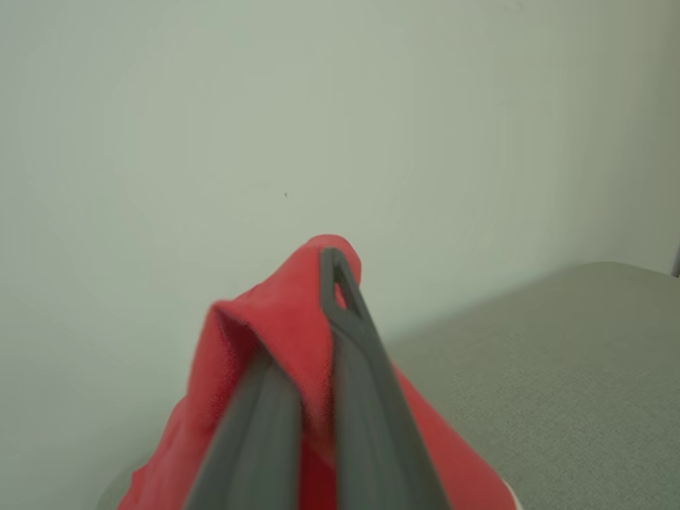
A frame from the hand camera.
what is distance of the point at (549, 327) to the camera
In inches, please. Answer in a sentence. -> The distance between the lens and the point at (549, 327) is 19.7 in.
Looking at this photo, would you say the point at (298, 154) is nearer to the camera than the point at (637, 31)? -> yes
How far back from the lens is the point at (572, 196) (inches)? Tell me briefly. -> The depth at the point at (572, 196) is 25.0 in.
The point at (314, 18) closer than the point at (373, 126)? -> yes
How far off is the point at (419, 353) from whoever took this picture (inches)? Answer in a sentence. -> The point at (419, 353) lies at roughly 17.8 in from the camera.
